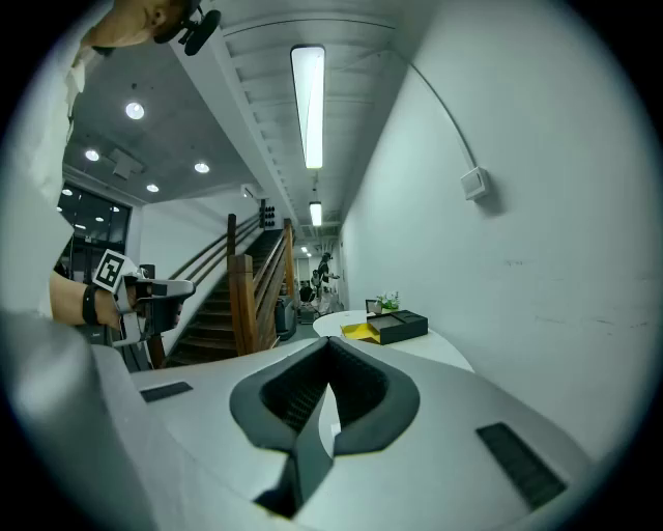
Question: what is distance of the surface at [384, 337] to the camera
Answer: 0.64 meters

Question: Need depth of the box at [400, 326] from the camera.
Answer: 0.65 meters

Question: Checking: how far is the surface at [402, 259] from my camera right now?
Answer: 1.02 meters

